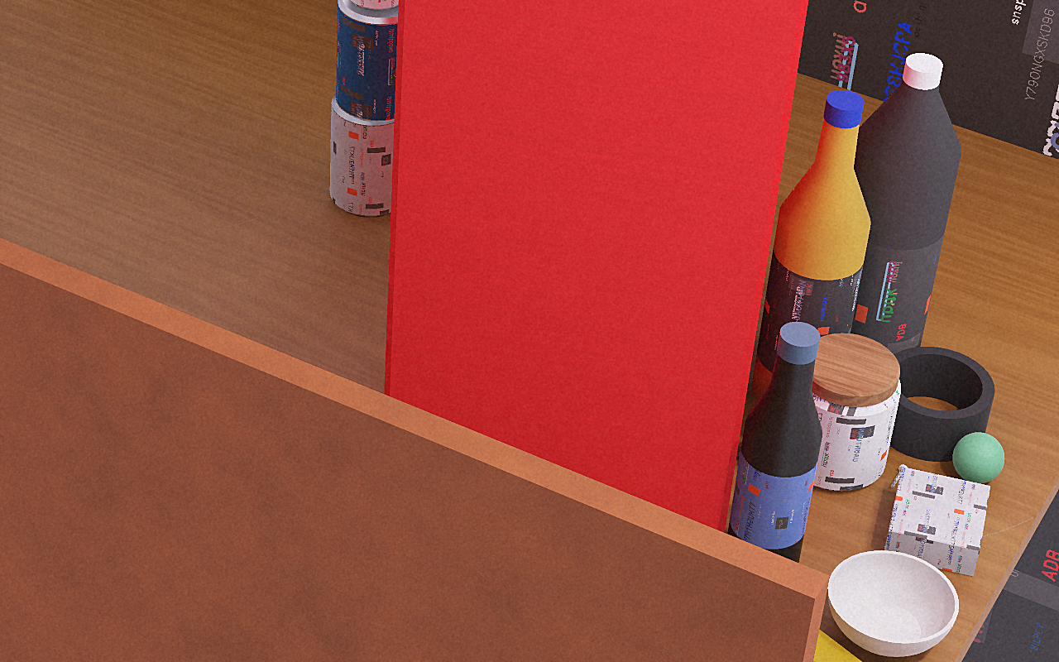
| measured distance the can at (366, 62) to the box at (938, 520) | 0.65 m |
| the can at (366, 62) z-depth | 2.15 m |
| d(the surface at (620, 304), the bowl at (892, 602)) | 0.34 m |
| the box at (938, 520) camera distance | 1.94 m |
| farther item, the bowl at (892, 602) vs the surface at (363, 141) | the surface at (363, 141) |
| the surface at (853, 391) depth (from camera) | 1.94 m |
